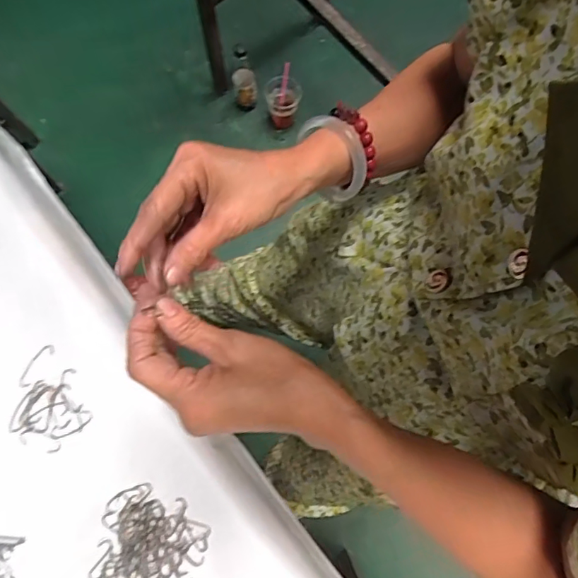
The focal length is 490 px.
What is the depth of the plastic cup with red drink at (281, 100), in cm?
134.9
